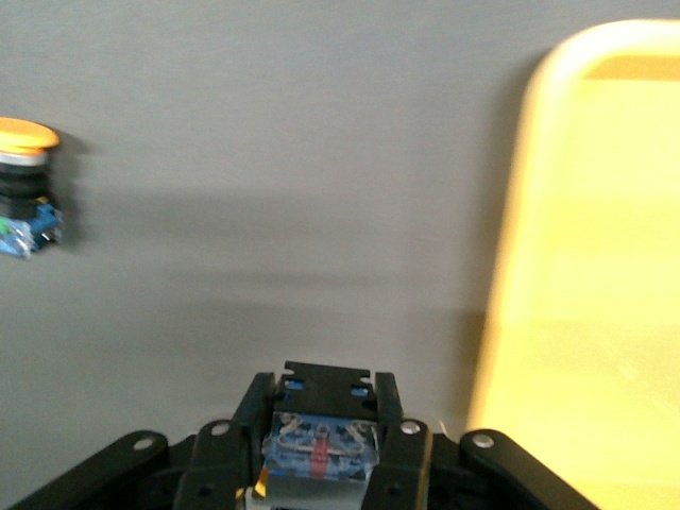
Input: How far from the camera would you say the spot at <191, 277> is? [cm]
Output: Maybe 28.3 cm.
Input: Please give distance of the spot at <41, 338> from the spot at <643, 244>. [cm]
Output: Somewhere around 42.4 cm.
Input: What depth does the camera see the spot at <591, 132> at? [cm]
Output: Depth: 23.0 cm.
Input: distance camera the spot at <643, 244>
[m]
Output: Close to 0.251 m.
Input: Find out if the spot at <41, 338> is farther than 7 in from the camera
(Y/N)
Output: Y
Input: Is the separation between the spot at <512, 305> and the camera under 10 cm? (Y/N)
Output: N
